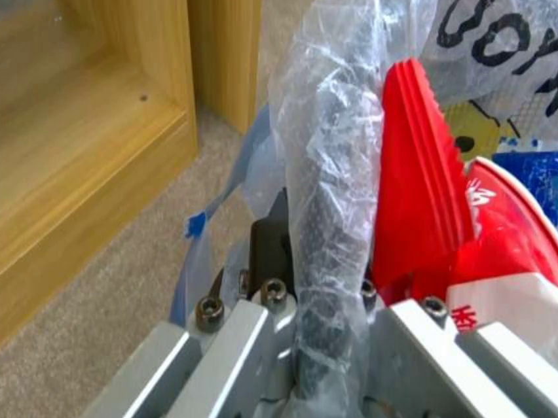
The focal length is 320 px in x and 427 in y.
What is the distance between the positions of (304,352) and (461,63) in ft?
0.455

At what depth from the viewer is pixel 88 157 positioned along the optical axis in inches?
18.48

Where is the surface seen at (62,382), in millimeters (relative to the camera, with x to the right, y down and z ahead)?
(-287, 173, 411)

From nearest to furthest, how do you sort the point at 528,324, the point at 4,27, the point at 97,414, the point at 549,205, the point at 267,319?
the point at 97,414, the point at 267,319, the point at 528,324, the point at 549,205, the point at 4,27

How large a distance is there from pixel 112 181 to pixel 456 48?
452 millimetres

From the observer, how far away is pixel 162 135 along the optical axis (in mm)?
519

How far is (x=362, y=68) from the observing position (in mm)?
114

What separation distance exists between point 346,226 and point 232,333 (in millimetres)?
44

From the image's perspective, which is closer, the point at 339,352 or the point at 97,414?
the point at 97,414

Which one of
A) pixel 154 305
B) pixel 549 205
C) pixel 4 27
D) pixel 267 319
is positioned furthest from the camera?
pixel 4 27

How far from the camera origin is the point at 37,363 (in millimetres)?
417

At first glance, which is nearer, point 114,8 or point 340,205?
point 340,205

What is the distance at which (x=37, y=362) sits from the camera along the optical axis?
16.42 inches

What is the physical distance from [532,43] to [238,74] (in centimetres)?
50.2

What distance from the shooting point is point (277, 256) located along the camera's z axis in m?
0.120

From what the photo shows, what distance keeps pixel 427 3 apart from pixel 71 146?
507 millimetres

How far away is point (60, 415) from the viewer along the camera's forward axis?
0.395m

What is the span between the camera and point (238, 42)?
56.6 cm

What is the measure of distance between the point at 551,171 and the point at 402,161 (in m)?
0.125

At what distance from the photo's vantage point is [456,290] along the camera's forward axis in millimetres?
122

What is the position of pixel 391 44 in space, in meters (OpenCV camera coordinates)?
(0.042, -0.046, 0.122)

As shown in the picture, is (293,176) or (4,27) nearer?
(293,176)

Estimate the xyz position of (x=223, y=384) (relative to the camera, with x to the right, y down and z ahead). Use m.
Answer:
(-0.012, 0.029, 0.070)
